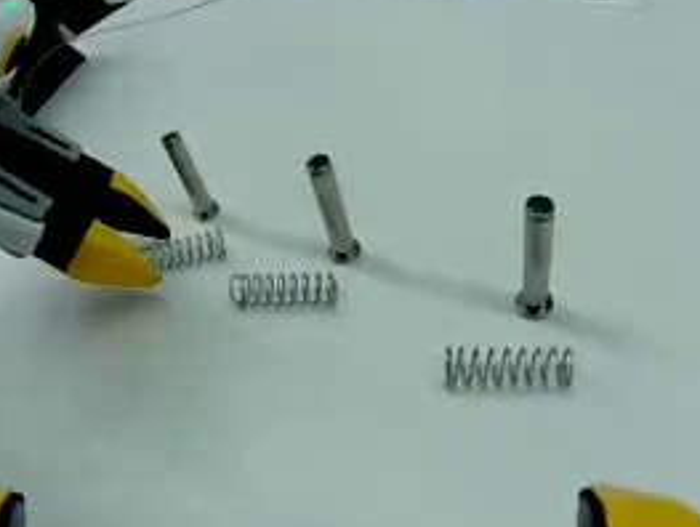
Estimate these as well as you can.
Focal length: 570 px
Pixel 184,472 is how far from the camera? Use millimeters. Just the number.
215
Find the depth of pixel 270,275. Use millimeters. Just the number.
273
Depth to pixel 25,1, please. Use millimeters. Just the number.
217
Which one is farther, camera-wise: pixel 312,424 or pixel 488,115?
pixel 488,115
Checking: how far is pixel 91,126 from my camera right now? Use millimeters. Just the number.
472
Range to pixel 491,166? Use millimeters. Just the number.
311
